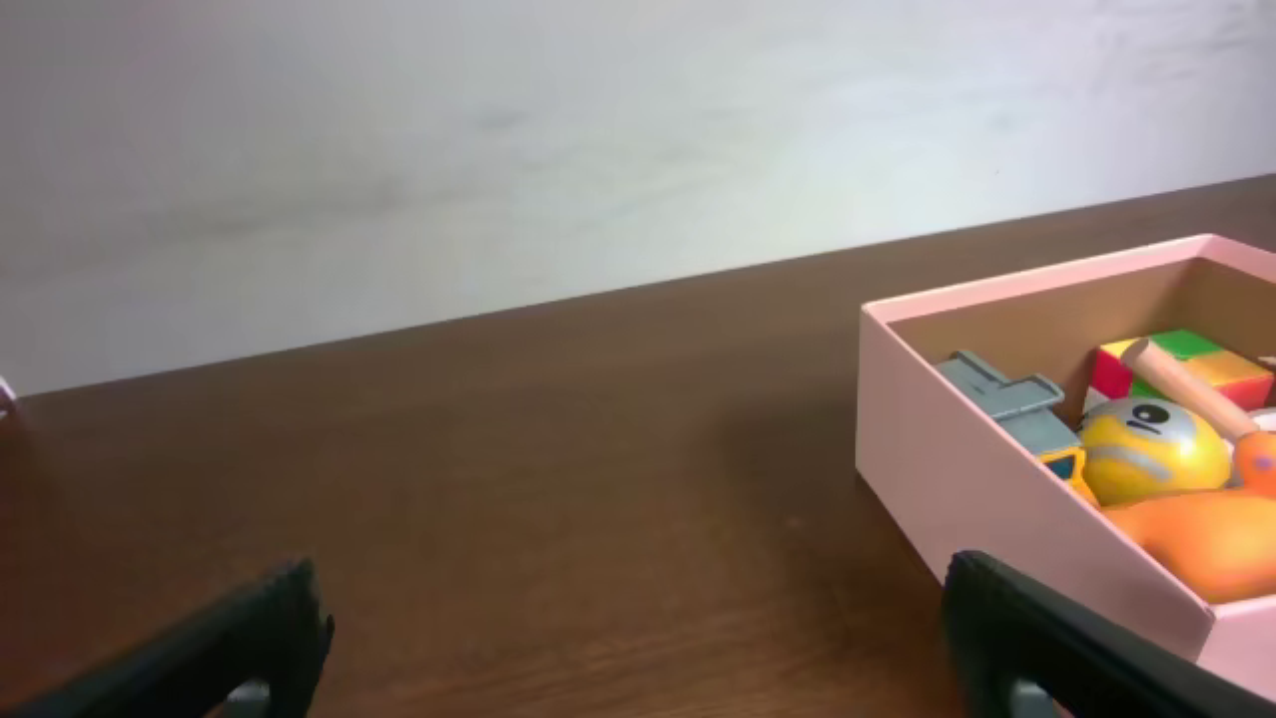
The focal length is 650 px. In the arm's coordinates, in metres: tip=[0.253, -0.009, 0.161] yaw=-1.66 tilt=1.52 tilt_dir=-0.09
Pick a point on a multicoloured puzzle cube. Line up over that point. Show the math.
Multicoloured puzzle cube: at (1229, 371)
Going straight down, the gripper lands: below the picture
Error right in the picture ≈ 0.269 m
Error up in the picture ≈ 0.198 m
Picture right, in the arm's axes = (cos(yaw), sin(yaw)) = (cos(-1.66), sin(-1.66)) = (-0.089, -0.996)
Picture up, in the arm's axes = (-sin(yaw), cos(yaw)) = (0.996, -0.089)
Move = error right × picture right + error up × picture up = 0.269 × (-0.089, -0.996) + 0.198 × (0.996, -0.089) = (0.173, -0.286) m
New position = tip + move = (0.253, -0.009) + (0.173, -0.286) = (0.426, -0.295) m
Length of the move = √(0.173² + (-0.286)²) = 0.334 m
Lined up before the move (within 0.02 m)? 0.334 ≥ 0.02, so no
